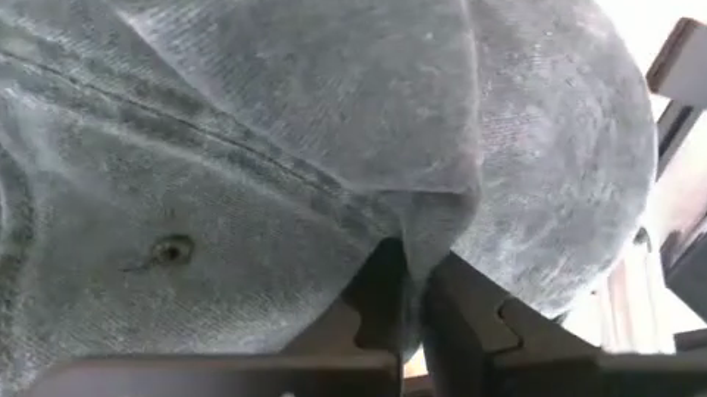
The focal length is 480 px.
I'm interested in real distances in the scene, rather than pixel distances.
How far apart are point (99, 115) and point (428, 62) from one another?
2.64 inches

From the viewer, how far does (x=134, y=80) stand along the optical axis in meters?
0.092

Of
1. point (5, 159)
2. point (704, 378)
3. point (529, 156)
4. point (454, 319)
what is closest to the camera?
point (704, 378)

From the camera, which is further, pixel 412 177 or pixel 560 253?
pixel 560 253

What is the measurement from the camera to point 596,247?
136 millimetres

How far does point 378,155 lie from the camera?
106mm

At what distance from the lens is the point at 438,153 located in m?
0.106

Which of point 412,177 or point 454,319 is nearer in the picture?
point 454,319

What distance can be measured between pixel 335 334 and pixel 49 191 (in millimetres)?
75

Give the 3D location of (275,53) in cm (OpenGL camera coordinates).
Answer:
(-1.6, 3.0, -9.7)

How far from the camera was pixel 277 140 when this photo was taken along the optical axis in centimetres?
10.4

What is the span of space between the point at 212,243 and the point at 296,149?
0.029m

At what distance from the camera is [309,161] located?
106mm

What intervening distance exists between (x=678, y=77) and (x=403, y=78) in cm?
12.4

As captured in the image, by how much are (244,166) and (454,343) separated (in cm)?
5.9

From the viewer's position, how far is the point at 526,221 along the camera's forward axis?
0.418 ft

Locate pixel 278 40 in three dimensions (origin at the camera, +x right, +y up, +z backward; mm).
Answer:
(-15, 32, -96)

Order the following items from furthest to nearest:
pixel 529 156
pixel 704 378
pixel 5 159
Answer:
pixel 529 156 → pixel 5 159 → pixel 704 378

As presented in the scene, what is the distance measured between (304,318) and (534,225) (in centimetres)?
6.6

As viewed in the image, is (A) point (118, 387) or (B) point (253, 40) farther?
(B) point (253, 40)

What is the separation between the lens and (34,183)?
0.100 metres

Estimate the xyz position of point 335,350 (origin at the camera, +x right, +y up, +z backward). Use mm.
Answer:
(-2, -19, -61)

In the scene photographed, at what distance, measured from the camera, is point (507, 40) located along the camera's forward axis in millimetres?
109
